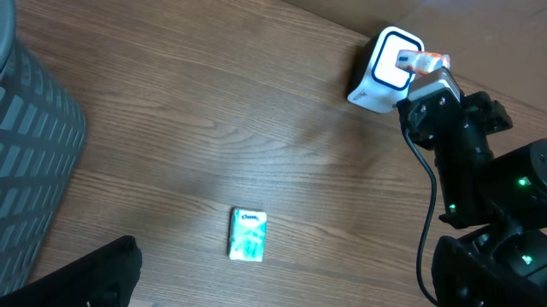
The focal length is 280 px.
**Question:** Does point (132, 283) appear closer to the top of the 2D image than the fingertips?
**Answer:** No.

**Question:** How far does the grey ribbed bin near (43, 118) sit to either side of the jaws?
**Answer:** I need to move sideways to line up with the grey ribbed bin near (43, 118), and the move is 20.8 cm left.

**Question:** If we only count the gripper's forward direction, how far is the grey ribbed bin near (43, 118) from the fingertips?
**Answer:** To be level with the grey ribbed bin near (43, 118), the gripper must still advance 16.4 cm.

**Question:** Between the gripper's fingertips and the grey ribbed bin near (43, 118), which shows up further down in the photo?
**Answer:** The gripper's fingertips are further down in the photo.

